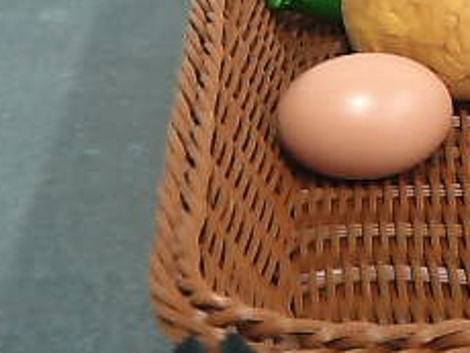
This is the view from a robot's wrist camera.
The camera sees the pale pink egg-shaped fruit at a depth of 30.4 cm.
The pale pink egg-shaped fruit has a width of 5.9 cm.
